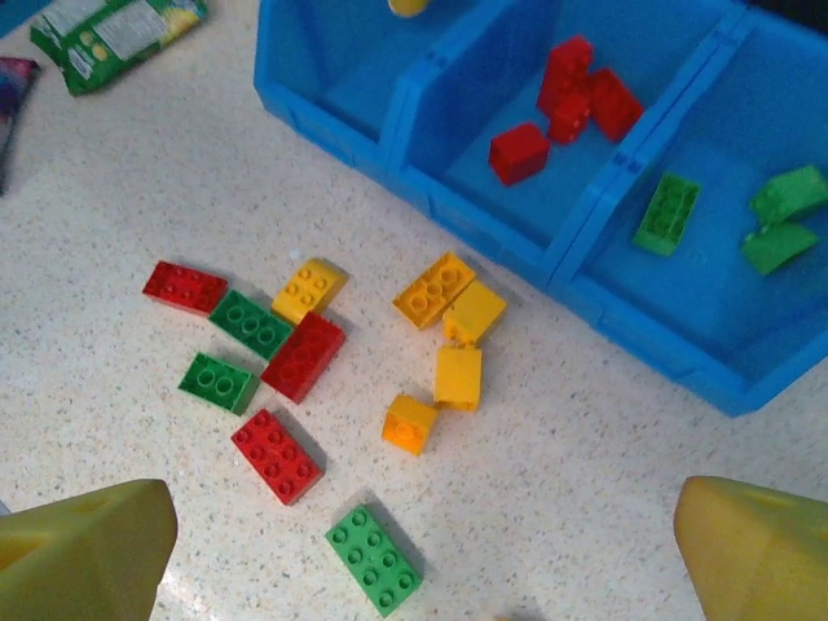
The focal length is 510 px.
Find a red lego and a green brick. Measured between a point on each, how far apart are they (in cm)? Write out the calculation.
Red lego: at (263, 439), depth ≈ 35.8 cm
Green brick: at (386, 576), depth ≈ 32.3 cm
Difference across the image ≈ 11.9 cm
Depth difference = 35.8 - 32.3 = 3.5 cm
Total distance = sqrt(difference across the image^2 + depth difference^2) = sqrt(11.9^2 + 3.5^2) = 12.4 cm
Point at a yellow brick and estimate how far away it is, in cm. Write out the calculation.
Location: (427, 298)
Edges: (407, 318), (463, 262)
Span in pixels = sqrt((463 - 407)^2 + (318 - 262)^2) = 79 px
Real span ≈ 6.4 cm
Distance = focal length * real span / span in pixels = 510 * 6.4 / 79 = 41.3 cm
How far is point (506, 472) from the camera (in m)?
0.359
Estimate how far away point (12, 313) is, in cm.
42.6
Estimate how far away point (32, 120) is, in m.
0.509
